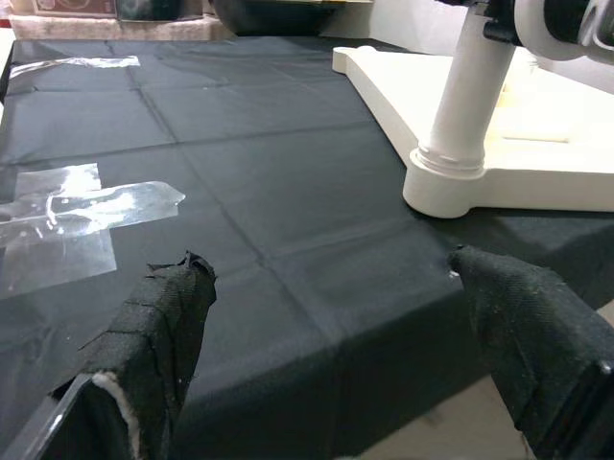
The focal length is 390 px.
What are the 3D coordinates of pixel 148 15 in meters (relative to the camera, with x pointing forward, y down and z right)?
(1.079, -0.571, -0.434)

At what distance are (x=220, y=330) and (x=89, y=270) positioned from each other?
0.09 metres

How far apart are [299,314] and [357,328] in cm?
3.2

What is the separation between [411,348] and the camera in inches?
8.90

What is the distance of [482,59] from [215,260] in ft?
0.70

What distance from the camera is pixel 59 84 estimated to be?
1.696ft

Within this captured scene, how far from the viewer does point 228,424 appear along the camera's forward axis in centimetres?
17.3

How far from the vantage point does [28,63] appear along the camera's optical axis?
22.72 inches

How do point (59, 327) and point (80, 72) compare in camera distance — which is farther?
point (80, 72)

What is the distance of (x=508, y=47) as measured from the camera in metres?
0.25

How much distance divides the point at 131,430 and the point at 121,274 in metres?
0.19

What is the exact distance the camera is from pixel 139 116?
44.8 centimetres

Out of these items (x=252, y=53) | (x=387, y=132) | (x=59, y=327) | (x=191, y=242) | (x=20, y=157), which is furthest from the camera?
(x=252, y=53)

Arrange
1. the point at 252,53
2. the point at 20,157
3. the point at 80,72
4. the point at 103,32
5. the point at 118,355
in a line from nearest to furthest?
the point at 118,355 < the point at 20,157 < the point at 80,72 < the point at 252,53 < the point at 103,32

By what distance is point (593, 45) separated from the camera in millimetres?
189

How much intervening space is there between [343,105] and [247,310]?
1.302 ft

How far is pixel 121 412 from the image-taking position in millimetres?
60

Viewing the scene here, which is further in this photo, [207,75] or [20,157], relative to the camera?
[207,75]

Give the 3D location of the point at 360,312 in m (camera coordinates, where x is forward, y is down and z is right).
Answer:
(0.220, 0.050, 0.030)

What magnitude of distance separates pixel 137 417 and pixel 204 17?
1269 millimetres

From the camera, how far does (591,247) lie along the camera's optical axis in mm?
309

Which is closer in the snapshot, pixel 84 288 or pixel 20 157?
pixel 84 288

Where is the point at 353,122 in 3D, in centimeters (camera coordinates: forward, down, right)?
(48.9, -12.7, 5.8)
